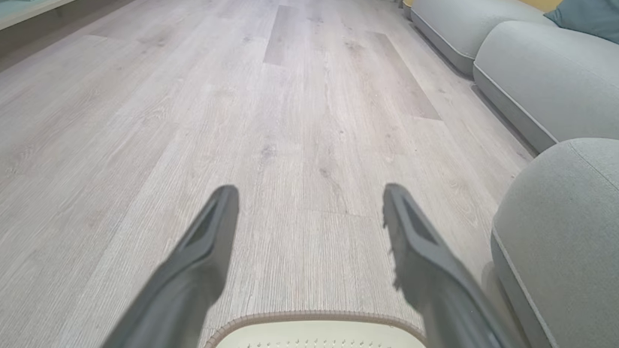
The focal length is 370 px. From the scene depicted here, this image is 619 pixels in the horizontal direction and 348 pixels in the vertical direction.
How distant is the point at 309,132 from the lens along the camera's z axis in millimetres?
1160

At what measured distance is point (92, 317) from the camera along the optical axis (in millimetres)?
588

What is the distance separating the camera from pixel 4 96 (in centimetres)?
103.7

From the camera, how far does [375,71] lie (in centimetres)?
174.5

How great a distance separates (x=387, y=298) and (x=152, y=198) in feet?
1.74

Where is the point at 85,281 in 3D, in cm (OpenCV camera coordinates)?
(-37.7, 18.0, 63.5)

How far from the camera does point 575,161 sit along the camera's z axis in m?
0.56

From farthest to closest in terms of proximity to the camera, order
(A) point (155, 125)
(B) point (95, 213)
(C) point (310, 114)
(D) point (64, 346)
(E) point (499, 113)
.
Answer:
(E) point (499, 113)
(C) point (310, 114)
(A) point (155, 125)
(B) point (95, 213)
(D) point (64, 346)

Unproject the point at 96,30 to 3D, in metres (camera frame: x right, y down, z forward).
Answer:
(-0.911, -0.613, 1.549)

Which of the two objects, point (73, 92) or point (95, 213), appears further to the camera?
point (73, 92)

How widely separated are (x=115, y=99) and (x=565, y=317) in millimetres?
1206

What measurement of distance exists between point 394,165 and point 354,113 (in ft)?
1.06

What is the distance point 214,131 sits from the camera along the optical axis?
1.06 metres

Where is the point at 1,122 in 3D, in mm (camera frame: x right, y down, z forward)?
(-790, -133, 940)

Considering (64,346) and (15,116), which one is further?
(15,116)

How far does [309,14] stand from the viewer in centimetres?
245.3

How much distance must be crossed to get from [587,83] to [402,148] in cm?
58.7

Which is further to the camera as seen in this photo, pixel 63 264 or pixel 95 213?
pixel 95 213

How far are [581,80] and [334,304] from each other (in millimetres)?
1032

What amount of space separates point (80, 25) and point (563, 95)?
1.91 meters

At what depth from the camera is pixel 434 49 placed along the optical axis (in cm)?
226.9

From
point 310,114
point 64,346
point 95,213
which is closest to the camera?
point 64,346

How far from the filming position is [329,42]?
1998 millimetres
